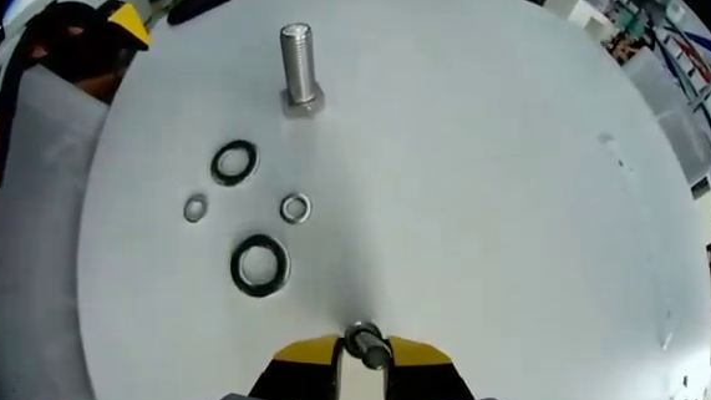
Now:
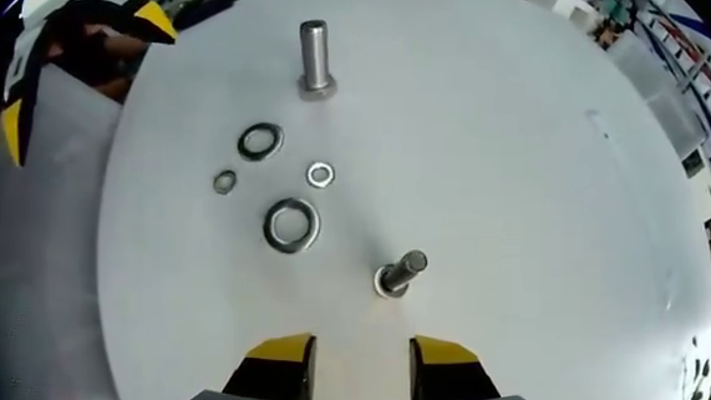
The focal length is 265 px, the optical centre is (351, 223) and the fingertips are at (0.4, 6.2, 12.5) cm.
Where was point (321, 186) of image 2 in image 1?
[295, 221]
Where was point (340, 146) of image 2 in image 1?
[323, 169]
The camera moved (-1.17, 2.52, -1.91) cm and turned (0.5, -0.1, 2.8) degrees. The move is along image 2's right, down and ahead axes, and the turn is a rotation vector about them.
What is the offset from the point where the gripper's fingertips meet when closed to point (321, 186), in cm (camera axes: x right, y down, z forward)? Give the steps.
In image 1: (295, 221)
Lens distortion: small
Corrected for the turn = (295, 221) rotated by (-0.5, 0.1, -2.8) degrees = (296, 226)
Disparity in y = 226 − 186 = 40 px
Pixels from centre = 226 − 223 = 3 px
Depth = (focal length × move down − pixels from centre × move ahead) ÷ disparity = (265 × 2.52 − 3 × (-1.91)) ÷ 40 = (667.8 − (-5.73)) ÷ 40 = 673.53 ÷ 40 = 16.8 cm
Right of the camera = (x − centre x) × depth ÷ focal length = (321 − 351) × 16.8 ÷ 265 = -1.9 cm
Down from the camera = (y − centre y) × depth ÷ focal length = (186 − 223) × 16.8 ÷ 265 = -2.3 cm
From the fingertips = (right, down, depth) − fingertips = (-1.9, -2.3, 16.8) − (0.4, 6.2, 12.5) = (-2.3, -8.5, 4.3) cm
Between the fingers? no
